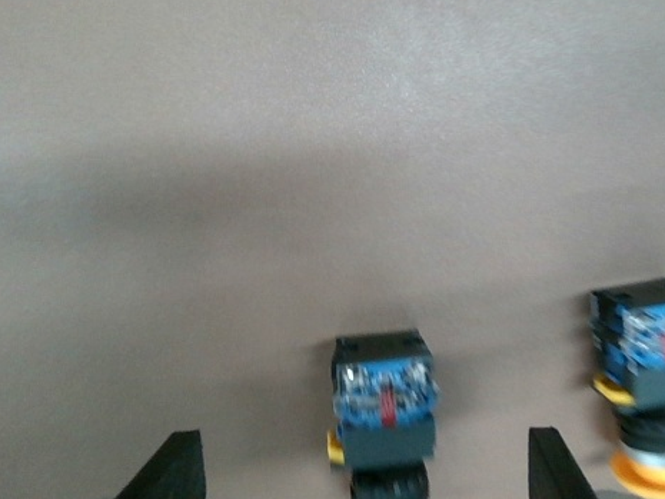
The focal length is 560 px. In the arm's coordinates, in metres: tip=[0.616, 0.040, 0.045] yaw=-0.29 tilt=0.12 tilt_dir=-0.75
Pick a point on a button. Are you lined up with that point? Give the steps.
Button: pixel (388, 458)
Where the gripper would land: (362, 407)
Gap right in the image ≈ 0.008 m
Gap up in the image ≈ -0.020 m
Image right, in the arm's axes = (cos(yaw), sin(yaw)) = (cos(-0.29), sin(-0.29)) = (0.958, -0.286)
Image up, in the arm's axes = (-sin(yaw), cos(yaw)) = (0.286, 0.958)
Move = gap right * image right + gap up * image up = 0.008 * (0.958, -0.286) + (-0.020) * (0.286, 0.958) = (0.002, -0.021) m
Goal = tip + move = (0.616, 0.040) + (0.002, -0.021) = (0.618, 0.019) m
Distance to move = sqrt(0.002^2 + (-0.021)^2) = 0.021 m
Lined up (within 0.02 m)? 0.021 >= 0.02, so no
